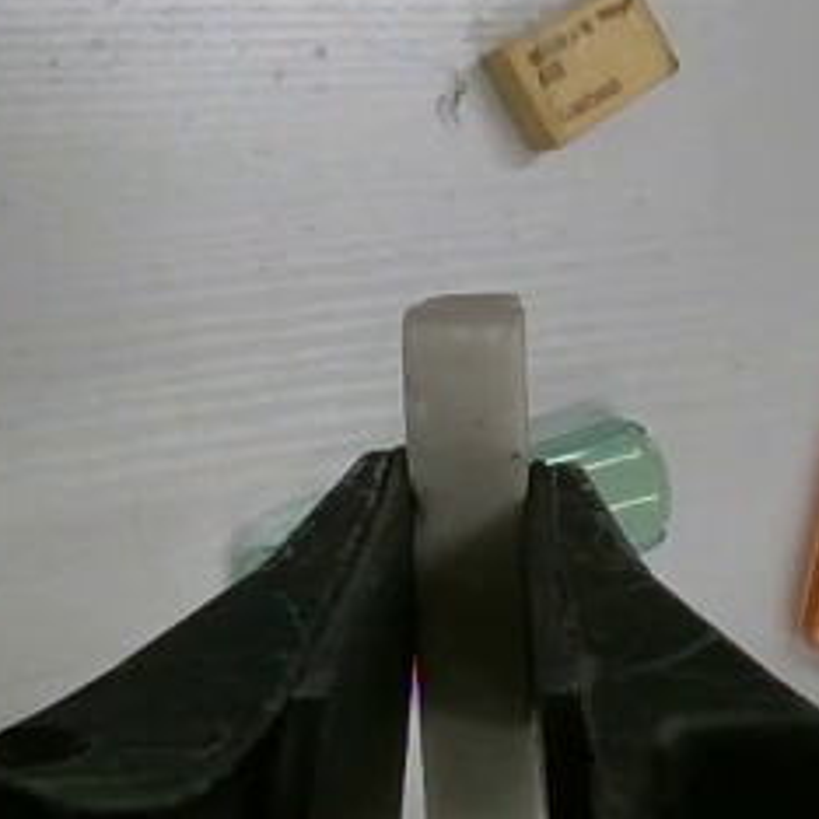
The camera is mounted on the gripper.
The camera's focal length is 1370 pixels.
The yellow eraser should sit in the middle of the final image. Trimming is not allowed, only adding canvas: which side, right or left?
right
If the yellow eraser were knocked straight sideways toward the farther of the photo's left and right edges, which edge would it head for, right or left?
left
